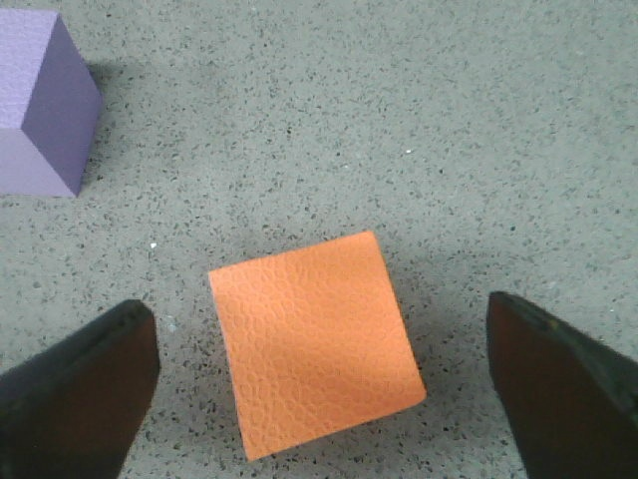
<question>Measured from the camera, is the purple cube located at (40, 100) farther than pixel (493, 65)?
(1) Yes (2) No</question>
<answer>2</answer>
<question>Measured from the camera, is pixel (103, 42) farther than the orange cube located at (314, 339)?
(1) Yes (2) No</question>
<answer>1</answer>
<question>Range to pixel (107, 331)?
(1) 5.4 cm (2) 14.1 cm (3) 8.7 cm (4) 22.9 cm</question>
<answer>3</answer>
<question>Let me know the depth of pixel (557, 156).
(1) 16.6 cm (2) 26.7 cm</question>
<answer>2</answer>
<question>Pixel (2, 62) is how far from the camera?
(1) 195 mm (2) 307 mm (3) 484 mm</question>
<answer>1</answer>
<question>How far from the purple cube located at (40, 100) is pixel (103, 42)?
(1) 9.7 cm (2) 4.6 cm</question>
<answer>1</answer>
